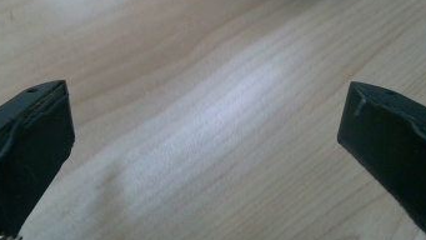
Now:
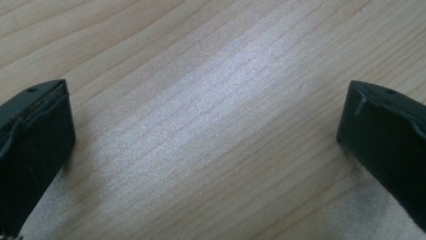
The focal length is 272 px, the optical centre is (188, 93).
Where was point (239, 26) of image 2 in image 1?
[240, 107]
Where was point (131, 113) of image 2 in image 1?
[157, 181]
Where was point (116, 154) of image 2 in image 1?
[146, 217]
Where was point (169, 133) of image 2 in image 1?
[187, 198]
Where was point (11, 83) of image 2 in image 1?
hidden
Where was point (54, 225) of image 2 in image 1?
out of view
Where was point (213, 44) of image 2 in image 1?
[220, 122]
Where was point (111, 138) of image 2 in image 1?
[141, 203]
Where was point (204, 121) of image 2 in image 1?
[214, 189]
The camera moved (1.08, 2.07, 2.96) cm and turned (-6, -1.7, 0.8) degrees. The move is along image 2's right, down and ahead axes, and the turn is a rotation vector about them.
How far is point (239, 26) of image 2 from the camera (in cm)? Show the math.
Same point in image 1: (240, 107)
Lens distortion: small
Corrected for the turn = (240, 107) rotated by (6, 1.7, -0.8) degrees = (248, 78)
Shift in y = 78 − 26 = 52 px
Pixels from centre = 78 − 93 = -15 px
Depth = (focal length × move down − pixels from centre × move ahead) ÷ shift = (272 × 2.07 − (-15) × 2.96) ÷ 52 = (563.04 − (-44.4)) ÷ 52 = 607.44 ÷ 52 = 11.7 cm
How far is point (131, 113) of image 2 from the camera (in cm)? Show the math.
Same point in image 1: (157, 181)
Lens distortion: small
Corrected for the turn = (157, 181) rotated by (6, 1.7, -0.8) degrees = (167, 151)
Shift in y = 151 − 113 = 38 px
Pixels from centre = 151 − 93 = 58 px
Depth = (focal length × move down − pixels from centre × move ahead) ÷ shift = (272 × 2.07 − 58 × 2.96) ÷ 38 = (563.04 − 171.68) ÷ 38 = 391.36 ÷ 38 = 10.3 cm
